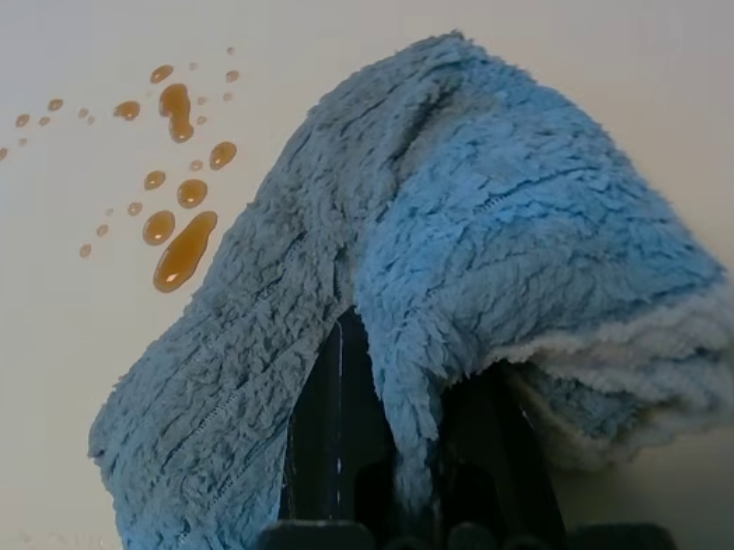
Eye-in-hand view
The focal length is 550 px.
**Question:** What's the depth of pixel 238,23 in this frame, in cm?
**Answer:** 20.7 centimetres

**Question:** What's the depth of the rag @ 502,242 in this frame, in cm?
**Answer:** 9.2 centimetres

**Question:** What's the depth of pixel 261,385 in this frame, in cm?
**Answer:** 11.2 centimetres

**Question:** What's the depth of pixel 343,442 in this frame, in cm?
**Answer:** 7.9 centimetres

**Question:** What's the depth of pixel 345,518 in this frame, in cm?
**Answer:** 6.9 centimetres

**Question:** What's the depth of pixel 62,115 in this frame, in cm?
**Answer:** 22.0 centimetres

